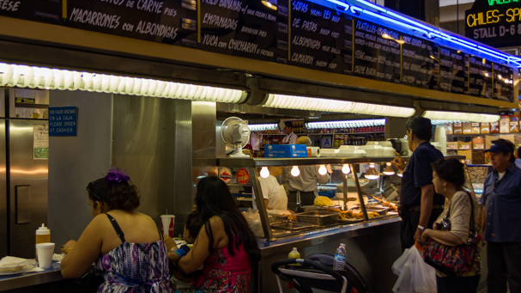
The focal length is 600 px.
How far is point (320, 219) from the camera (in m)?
5.51
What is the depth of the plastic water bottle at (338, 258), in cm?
390.6
